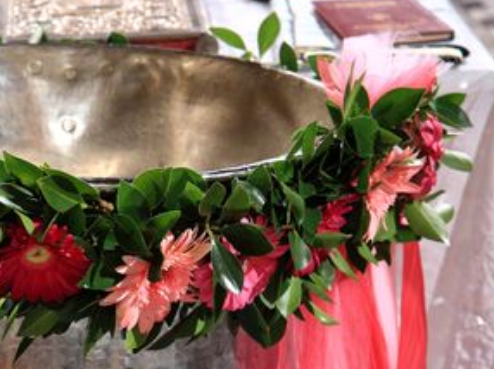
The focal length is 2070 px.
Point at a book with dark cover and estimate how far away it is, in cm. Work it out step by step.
Position in the image: (384, 19)
Edges: (313, 7), (453, 30)
Size in pixels = √((453 - 313)² + (30 - 7)²) = 142 px
Physical size ≈ 20.6 cm
Depth = focal length × physical size / size in pixels = 2070 × 20.6 / 142 = 300.3 cm
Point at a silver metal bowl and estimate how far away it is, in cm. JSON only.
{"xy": [63, 106], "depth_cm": 261.9}
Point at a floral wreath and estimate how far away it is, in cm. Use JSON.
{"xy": [66, 221], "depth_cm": 204.1}
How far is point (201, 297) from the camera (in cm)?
207.9
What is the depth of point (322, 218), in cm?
212.4
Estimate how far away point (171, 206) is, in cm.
204.4
